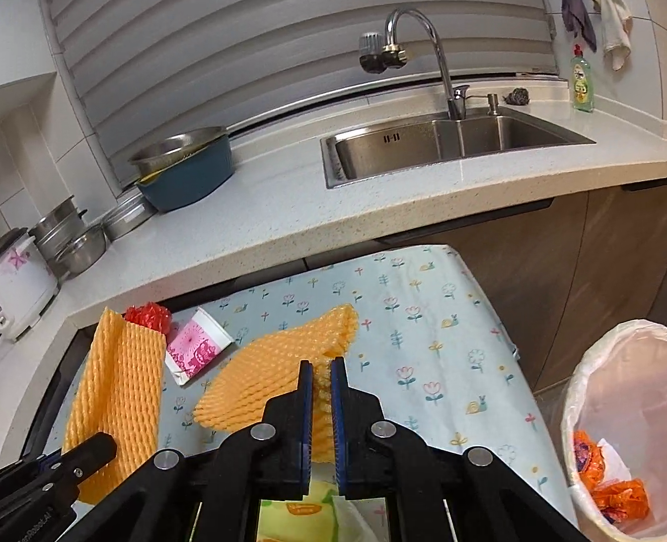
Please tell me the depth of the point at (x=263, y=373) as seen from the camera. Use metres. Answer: 0.154 m, roughly.
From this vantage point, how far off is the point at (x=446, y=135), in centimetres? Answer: 78.2 cm or so.
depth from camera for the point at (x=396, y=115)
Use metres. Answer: Roughly 0.837 m.
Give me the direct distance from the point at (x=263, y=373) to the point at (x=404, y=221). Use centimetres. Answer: It comes to 30.6 cm.
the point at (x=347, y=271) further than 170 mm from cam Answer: yes
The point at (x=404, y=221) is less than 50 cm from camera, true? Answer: yes
